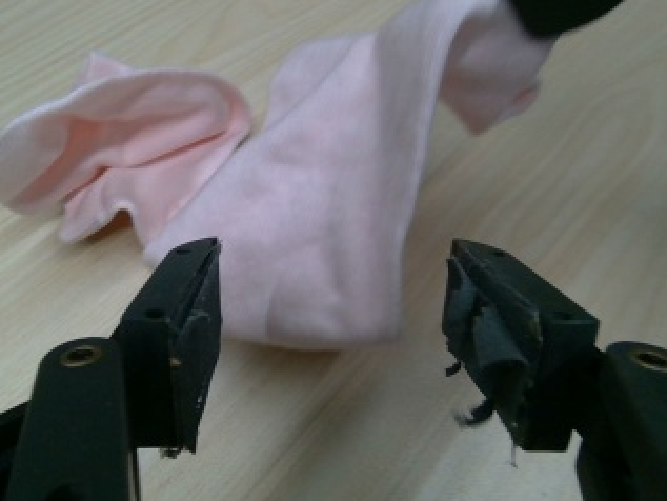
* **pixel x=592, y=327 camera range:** 2.6 inches
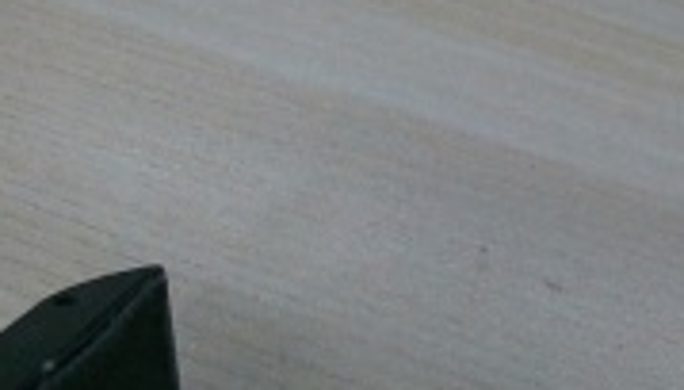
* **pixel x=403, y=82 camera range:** 5.0 inches
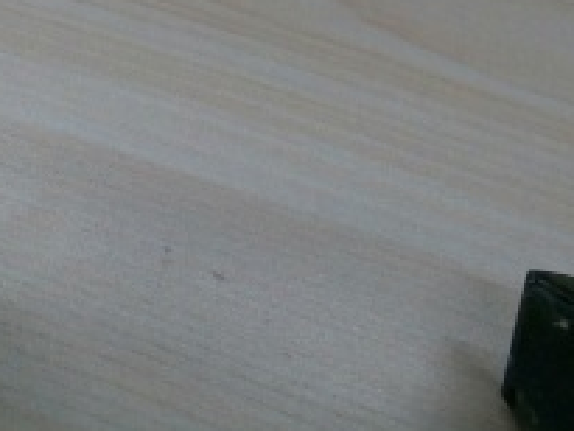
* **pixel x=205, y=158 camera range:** 4.7 inches
